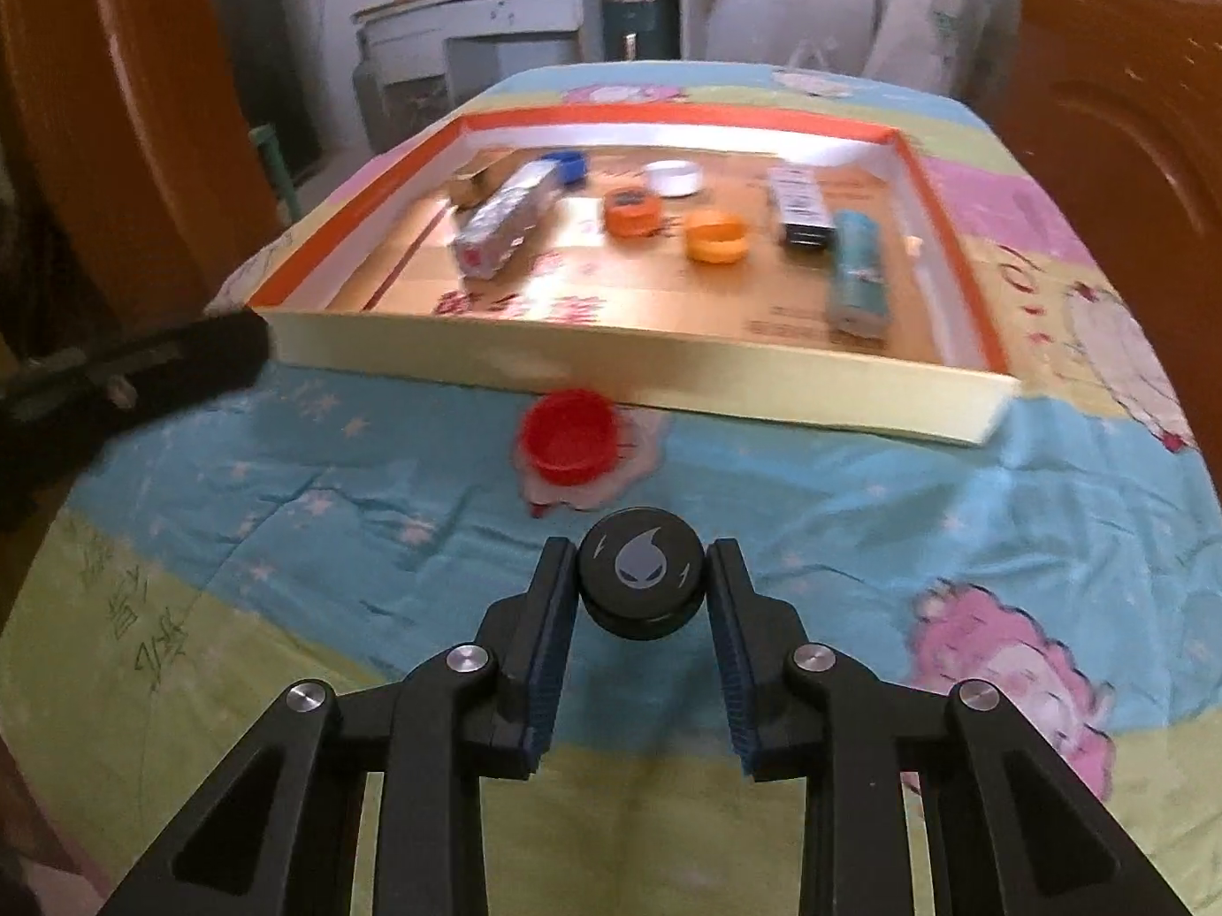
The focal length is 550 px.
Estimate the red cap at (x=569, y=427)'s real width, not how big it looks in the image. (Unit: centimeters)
3.0 cm.
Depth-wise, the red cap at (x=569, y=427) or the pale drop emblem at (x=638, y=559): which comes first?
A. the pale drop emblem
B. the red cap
A
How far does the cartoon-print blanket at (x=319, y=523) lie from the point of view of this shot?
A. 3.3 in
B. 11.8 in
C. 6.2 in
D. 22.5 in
C
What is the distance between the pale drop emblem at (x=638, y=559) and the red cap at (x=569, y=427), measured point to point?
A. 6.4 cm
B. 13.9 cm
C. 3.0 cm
A
